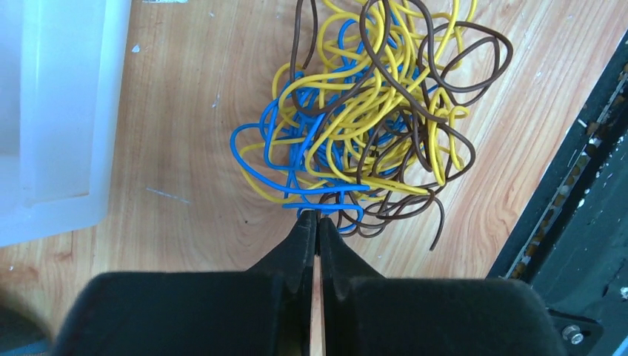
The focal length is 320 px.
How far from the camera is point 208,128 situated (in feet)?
0.52

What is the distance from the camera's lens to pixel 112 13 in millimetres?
108

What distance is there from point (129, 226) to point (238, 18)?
0.12m

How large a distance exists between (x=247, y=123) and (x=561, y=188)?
0.22 m

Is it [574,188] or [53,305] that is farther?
[574,188]

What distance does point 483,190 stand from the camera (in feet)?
0.64

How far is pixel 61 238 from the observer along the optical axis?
0.545 feet

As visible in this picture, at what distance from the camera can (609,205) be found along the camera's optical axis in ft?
0.71

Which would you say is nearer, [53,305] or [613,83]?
[53,305]

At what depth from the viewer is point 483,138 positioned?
0.601 feet

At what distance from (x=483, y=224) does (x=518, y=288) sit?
19.2 centimetres

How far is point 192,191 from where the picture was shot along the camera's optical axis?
168 millimetres

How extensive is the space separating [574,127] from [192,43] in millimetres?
238

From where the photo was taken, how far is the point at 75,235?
167 mm

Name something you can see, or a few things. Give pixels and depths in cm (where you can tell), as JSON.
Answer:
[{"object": "white bin", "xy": [52, 111], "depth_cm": 10.7}, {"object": "cables", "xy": [363, 126]}]

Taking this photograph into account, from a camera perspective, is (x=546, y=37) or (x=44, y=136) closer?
(x=44, y=136)

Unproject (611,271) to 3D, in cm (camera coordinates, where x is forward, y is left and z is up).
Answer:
(23.4, -21.6, -6.6)

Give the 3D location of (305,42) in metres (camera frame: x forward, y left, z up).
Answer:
(0.151, 0.007, 0.065)
